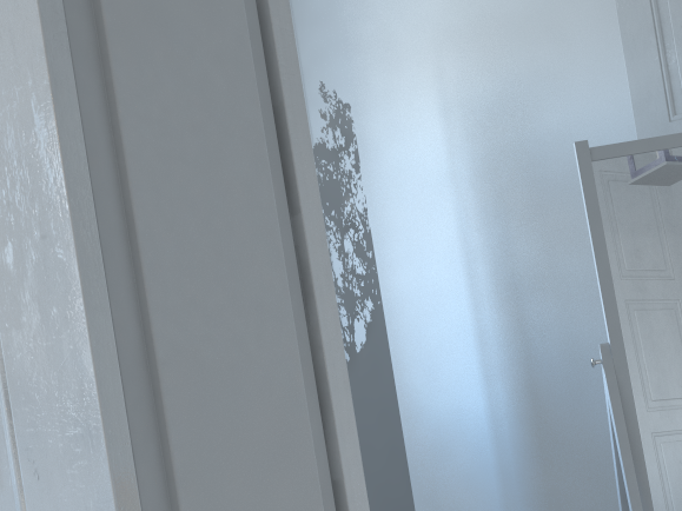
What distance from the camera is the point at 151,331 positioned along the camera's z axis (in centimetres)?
107

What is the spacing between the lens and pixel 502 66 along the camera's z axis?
4269 mm

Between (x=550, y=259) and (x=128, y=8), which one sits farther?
(x=550, y=259)

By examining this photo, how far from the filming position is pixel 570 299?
4107 millimetres

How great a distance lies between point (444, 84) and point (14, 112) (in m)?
3.53

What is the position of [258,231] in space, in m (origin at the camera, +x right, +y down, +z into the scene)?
(-0.09, -0.03, 1.22)

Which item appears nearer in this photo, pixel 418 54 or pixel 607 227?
pixel 607 227

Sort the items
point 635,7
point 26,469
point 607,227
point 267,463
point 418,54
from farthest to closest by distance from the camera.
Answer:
1. point 418,54
2. point 635,7
3. point 607,227
4. point 267,463
5. point 26,469

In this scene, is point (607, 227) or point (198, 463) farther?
point (607, 227)

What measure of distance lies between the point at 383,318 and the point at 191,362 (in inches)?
125

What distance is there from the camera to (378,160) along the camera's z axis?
15.4 ft

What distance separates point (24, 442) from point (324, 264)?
42 cm

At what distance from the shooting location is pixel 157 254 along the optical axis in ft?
3.59

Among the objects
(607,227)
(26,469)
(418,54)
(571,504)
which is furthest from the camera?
(418,54)

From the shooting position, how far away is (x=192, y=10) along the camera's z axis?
120 centimetres

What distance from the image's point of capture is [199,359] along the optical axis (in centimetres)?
111

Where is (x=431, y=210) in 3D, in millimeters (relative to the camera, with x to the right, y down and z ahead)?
(393, -195, 4522)

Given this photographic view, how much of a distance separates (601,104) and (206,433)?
3.20 metres

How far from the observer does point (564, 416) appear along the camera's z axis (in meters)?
4.14

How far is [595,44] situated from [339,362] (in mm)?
3039

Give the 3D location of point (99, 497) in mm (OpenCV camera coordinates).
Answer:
(-233, 234, 1009)

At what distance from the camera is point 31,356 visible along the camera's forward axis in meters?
1.05

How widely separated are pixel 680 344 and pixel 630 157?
1.85 ft
